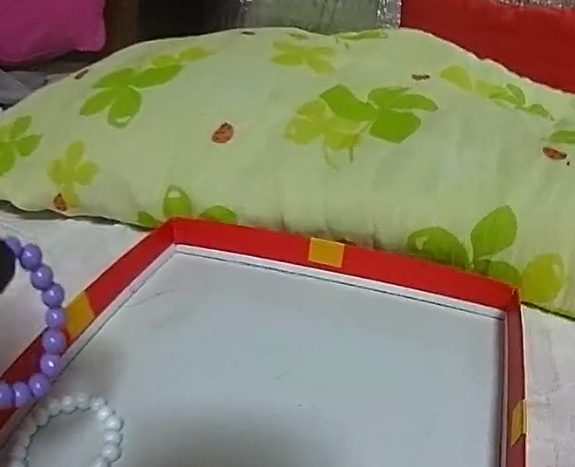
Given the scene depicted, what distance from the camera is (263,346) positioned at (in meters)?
0.321

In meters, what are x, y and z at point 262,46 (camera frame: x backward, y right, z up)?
(-0.527, -0.033, 0.192)

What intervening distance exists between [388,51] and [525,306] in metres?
0.322

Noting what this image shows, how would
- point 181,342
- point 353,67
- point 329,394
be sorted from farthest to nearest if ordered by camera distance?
point 353,67, point 181,342, point 329,394

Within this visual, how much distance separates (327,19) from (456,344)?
80.6 cm

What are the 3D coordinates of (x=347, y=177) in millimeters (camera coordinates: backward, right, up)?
(-393, 42, 42)

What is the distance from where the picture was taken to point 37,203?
487 millimetres

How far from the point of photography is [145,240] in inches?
15.27

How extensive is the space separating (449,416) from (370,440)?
1.97 inches

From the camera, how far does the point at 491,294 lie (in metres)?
0.352

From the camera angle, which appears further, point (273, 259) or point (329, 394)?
point (273, 259)

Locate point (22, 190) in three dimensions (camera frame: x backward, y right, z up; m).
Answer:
(-0.488, -0.265, 0.057)

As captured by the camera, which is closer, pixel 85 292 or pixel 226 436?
pixel 226 436

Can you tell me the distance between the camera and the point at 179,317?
0.346 m

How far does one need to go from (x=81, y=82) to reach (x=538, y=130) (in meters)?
0.466

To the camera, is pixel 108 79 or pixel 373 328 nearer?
pixel 373 328

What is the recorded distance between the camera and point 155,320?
34.3cm

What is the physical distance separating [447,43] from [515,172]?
309 mm

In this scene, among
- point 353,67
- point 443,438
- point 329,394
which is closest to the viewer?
point 443,438

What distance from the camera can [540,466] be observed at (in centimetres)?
24.2

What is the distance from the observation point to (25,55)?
2.395 ft

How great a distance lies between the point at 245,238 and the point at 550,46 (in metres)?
0.631

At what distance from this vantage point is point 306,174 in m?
0.401
